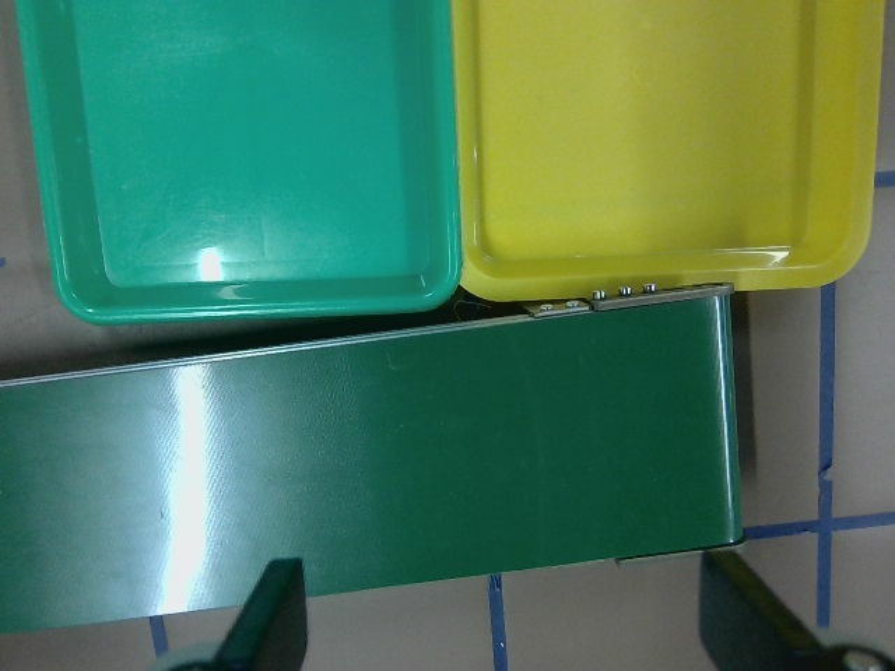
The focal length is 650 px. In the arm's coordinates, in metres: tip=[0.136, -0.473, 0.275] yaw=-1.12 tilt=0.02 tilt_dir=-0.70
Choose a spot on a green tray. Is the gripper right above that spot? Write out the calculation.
Green tray: pixel (246, 157)
Where the gripper would land: (467, 398)
Error right in the image ≈ -0.134 m
Error up in the image ≈ 0.146 m
Image right, in the arm's axes = (cos(yaw), sin(yaw)) = (cos(-1.12), sin(-1.12)) = (0.436, -0.900)
Image up, in the arm's axes = (-sin(yaw), cos(yaw)) = (0.900, 0.436)
Move = error right × image right + error up × image up = -0.134 × (0.436, -0.900) + 0.146 × (0.900, 0.436) = (0.073, 0.184) m
Goal = tip + move = (0.136, -0.473) + (0.073, 0.184) = (0.209, -0.289) m
Length of the move = √(0.073² + 0.184²) = 0.198 m
Lined up (within 0.02 m)? 0.198 ≥ 0.02, so no
